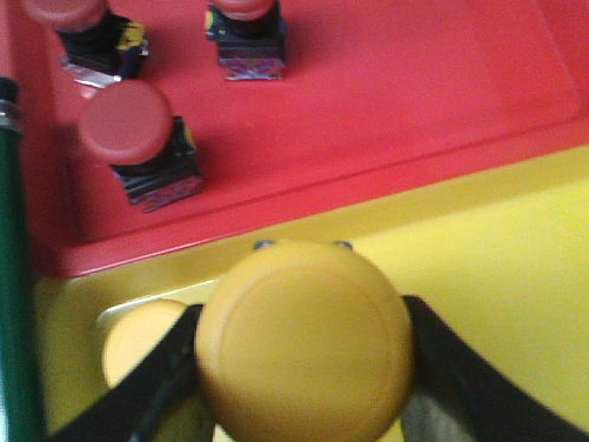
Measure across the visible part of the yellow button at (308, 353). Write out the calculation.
True span ≈ 3.4 cm
Endpoints: (198, 353), (412, 353)
Span in the image = 412 - 198 = 214 px
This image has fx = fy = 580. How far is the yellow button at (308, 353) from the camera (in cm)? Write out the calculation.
Distance = focal length * true span / span in the image = 580 * 3.4 / 214 = 9.2 cm
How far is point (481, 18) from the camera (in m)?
0.346
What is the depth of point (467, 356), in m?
0.088
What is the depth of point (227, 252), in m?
0.280
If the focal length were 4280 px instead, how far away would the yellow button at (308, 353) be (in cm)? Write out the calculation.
Distance = focal length * true span / span in the image = 4280 * 3.4 / 214 = 68.0 cm
